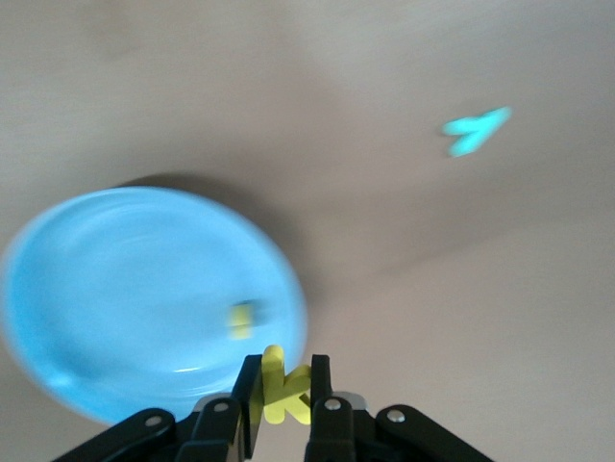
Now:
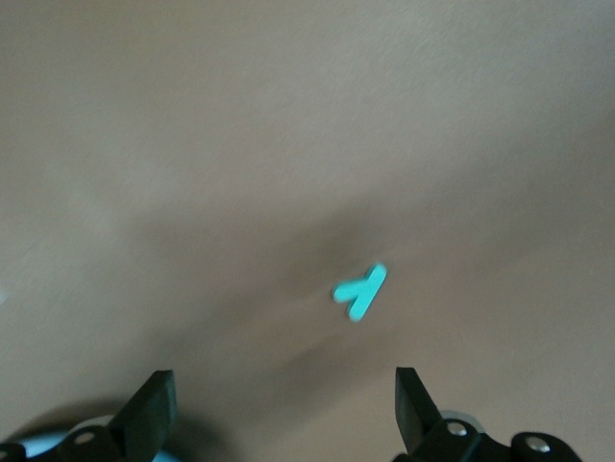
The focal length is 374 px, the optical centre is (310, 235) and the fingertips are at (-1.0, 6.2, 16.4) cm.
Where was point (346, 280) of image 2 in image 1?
[462, 118]
